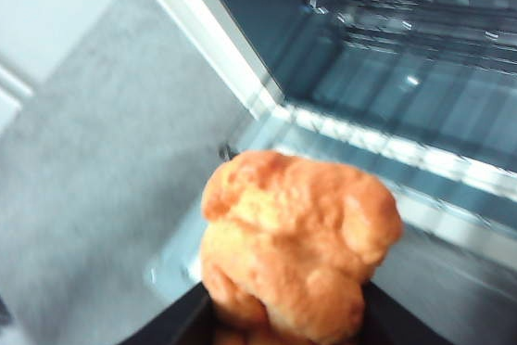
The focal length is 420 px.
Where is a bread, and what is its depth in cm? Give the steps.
Location: (300, 231)
Edges: (203, 279), (369, 279)
Span in pixels = 369 - 203 = 166 px
Real span ≈ 3.8 cm
Distance = focal length × real span / span in pixels = 420 × 3.8 / 166 = 9.6 cm
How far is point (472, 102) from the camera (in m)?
0.303
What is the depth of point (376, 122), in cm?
32.8
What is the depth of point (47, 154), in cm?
58.2
